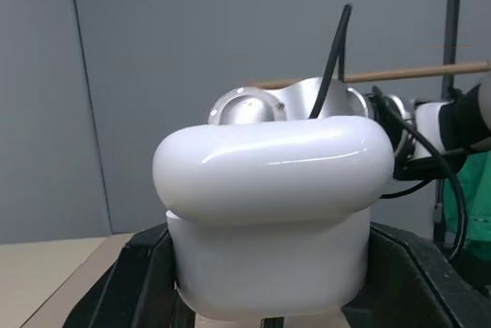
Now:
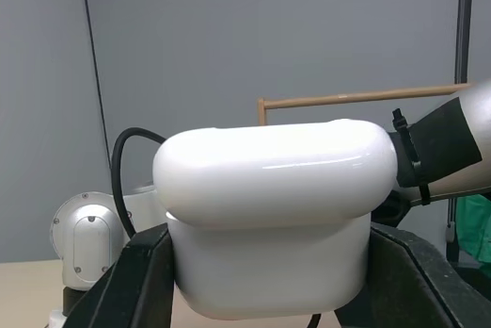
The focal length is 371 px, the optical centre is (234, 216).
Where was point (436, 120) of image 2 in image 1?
moved
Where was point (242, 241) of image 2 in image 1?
moved
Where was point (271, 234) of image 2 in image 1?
moved
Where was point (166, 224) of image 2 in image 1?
on the gripper
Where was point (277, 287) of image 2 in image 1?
moved
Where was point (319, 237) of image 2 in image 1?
moved
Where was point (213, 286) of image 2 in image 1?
moved
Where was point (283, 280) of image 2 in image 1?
moved
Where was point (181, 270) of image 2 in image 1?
on the gripper
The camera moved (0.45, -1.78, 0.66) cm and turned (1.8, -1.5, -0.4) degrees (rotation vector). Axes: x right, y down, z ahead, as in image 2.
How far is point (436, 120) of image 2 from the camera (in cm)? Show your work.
Same point in image 1: it moved, so can't triangulate
Depth by eye ≈ 24.0 cm
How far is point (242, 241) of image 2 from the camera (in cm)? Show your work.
Same point in image 1: it moved, so can't triangulate
Depth by eye ≈ 8.6 cm
